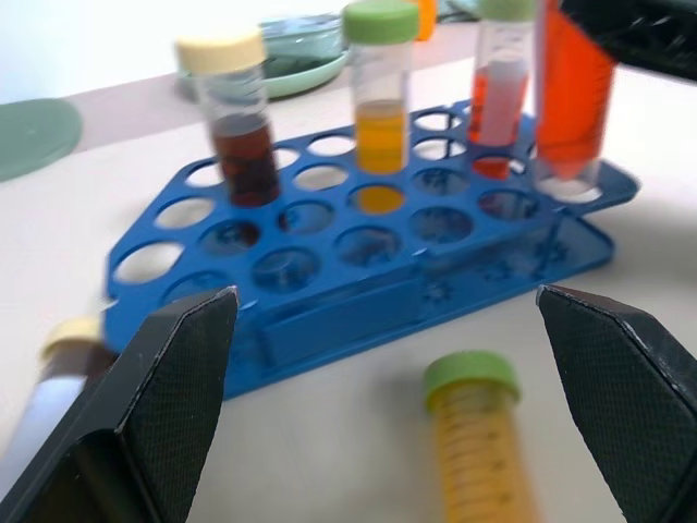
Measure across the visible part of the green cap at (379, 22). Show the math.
True size ≈ 3.2 cm
Edge pixels: (343, 22), (418, 22)
Size in the image = 418 - 343 = 75 px
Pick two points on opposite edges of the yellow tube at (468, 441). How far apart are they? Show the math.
True size ≈ 2.5 cm
Edge pixels: (438, 447), (515, 434)
Size in the image = √((515 - 438)² + (447 - 434)²) = 78 px
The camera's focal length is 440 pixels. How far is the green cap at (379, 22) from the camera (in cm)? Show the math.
Distance = focal length · true size / size in the image = 440 · 3.2 / 75 = 18.8 cm
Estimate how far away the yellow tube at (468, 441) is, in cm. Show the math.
Distance = focal length · true size / size in the image = 440 · 2.5 / 78 = 14.1 cm
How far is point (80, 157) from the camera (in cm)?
37.8
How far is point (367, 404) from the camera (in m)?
0.178
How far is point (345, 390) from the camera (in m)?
0.184
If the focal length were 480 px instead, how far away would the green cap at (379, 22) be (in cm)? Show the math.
Distance = focal length · true size / size in the image = 480 · 3.2 / 75 = 20.5 cm
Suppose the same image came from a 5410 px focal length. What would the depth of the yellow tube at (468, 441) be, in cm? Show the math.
Distance = focal length · true size / size in the image = 5410 · 2.5 / 78 = 173.4 cm
